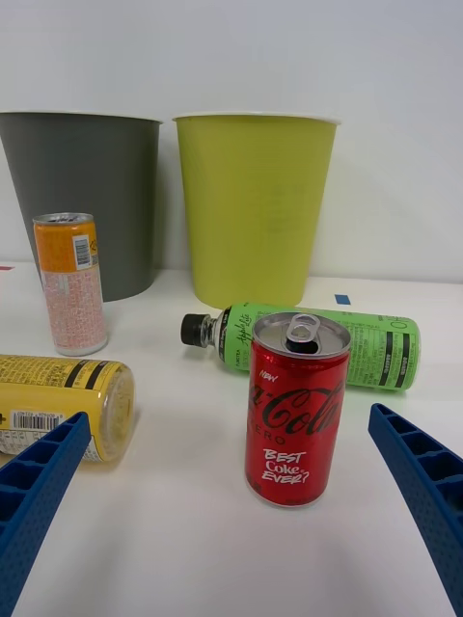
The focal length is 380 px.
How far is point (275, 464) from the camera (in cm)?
20.6
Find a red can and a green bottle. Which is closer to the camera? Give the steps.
Red can: at (298, 420), depth ~ 19.2 cm
Green bottle: at (371, 349), depth ~ 30.7 cm
Compare the depths: 19.2 < 30.7
Answer: red can
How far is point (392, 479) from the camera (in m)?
0.243
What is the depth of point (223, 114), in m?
0.383
